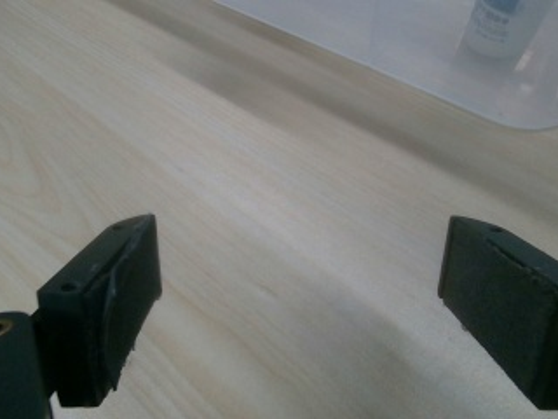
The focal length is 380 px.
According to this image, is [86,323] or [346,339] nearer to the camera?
[86,323]

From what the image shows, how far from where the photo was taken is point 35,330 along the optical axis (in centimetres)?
6.1

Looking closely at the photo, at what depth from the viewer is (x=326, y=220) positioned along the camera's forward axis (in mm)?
157

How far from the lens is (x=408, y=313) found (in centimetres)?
13.7

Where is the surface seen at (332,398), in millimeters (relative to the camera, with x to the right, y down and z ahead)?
(18, 63, 126)

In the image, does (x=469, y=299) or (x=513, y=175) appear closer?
(x=469, y=299)

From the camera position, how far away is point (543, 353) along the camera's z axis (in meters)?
0.069

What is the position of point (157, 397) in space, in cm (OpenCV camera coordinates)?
(-4.2, 6.5, 13.0)

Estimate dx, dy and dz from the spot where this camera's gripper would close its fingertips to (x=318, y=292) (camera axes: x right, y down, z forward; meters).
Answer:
(0.010, 0.025, 0.031)

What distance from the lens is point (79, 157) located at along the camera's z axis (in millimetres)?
183

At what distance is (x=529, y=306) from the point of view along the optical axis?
0.233ft

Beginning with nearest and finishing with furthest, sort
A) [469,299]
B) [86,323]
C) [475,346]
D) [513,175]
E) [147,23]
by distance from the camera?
[86,323] → [469,299] → [475,346] → [513,175] → [147,23]

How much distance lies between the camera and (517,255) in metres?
0.076

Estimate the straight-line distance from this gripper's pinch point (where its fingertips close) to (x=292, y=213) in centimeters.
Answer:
4.7

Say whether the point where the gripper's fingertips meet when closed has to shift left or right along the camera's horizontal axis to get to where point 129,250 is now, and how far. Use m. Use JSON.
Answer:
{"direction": "left", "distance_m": 0.035}

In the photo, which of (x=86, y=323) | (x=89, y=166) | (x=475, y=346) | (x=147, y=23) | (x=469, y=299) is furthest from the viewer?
(x=147, y=23)

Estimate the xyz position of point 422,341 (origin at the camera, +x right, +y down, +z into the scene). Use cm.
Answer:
(5.0, 4.6, 13.3)

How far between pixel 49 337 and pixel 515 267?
0.086 m

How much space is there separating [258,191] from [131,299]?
0.095 m

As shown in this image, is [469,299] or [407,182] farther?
[407,182]

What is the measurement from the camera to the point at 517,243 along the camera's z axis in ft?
0.263

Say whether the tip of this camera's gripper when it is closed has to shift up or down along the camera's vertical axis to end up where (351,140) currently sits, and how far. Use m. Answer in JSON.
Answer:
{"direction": "up", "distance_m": 0.038}

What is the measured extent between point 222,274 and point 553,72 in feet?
0.590

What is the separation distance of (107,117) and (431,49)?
17.1cm

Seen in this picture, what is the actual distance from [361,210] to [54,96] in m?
0.177

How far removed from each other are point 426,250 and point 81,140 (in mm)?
170

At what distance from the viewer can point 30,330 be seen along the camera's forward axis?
59mm
